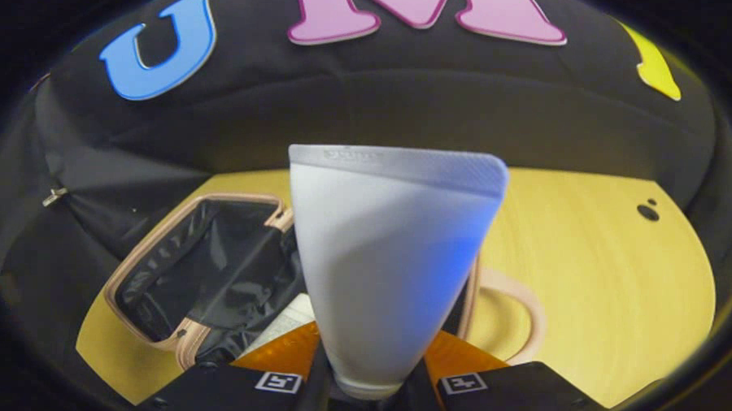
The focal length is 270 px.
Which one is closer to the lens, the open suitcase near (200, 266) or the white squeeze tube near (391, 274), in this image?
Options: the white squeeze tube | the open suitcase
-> the white squeeze tube
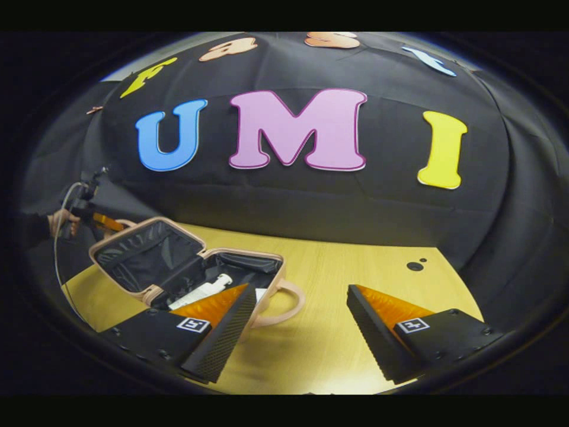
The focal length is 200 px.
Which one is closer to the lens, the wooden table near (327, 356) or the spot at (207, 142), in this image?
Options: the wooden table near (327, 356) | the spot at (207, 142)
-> the wooden table near (327, 356)
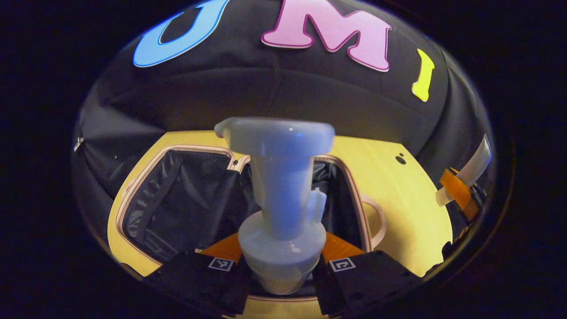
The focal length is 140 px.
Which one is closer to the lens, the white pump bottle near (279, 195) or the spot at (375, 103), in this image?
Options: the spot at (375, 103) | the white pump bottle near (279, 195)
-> the white pump bottle near (279, 195)
